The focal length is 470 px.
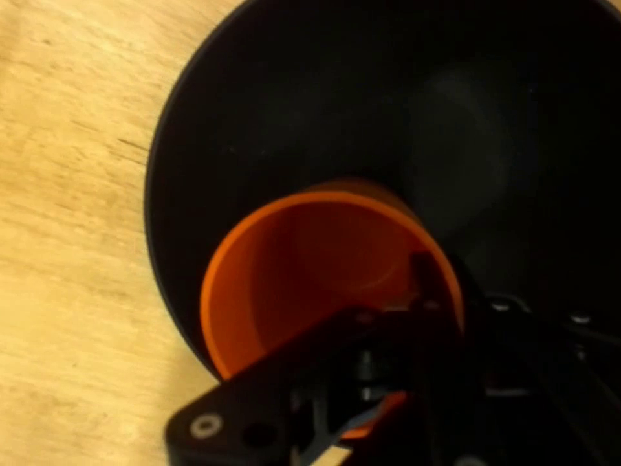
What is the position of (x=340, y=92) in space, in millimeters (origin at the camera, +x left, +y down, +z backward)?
(-13, -58, -197)

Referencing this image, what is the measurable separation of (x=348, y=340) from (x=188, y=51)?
0.148 m

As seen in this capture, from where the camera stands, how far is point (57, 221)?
207 millimetres

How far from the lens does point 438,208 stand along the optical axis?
0.219 meters

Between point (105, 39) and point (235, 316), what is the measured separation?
123mm

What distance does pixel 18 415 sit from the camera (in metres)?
0.220

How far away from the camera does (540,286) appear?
0.683ft

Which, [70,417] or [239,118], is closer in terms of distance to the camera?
[239,118]

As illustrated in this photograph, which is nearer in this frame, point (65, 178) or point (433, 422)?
point (433, 422)

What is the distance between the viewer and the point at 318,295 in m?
0.214

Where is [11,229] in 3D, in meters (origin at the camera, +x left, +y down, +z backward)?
(0.122, -0.001, -0.206)

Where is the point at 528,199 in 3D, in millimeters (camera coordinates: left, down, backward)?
(-103, -16, -216)

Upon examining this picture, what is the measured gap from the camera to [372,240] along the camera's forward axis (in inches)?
8.42

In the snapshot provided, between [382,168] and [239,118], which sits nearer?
[239,118]

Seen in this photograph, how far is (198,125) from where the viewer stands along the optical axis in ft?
0.594

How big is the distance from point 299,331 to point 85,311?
0.095 m

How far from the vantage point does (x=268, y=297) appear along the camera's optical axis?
189 millimetres

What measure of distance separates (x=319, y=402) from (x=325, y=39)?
13.9cm

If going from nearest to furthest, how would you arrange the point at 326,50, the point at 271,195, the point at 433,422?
the point at 433,422
the point at 326,50
the point at 271,195

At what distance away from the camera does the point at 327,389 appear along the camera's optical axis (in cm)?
10.5

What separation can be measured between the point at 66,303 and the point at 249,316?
0.091 m

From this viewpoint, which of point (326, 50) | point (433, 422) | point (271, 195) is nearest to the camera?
point (433, 422)

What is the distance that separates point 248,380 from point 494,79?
16.9cm
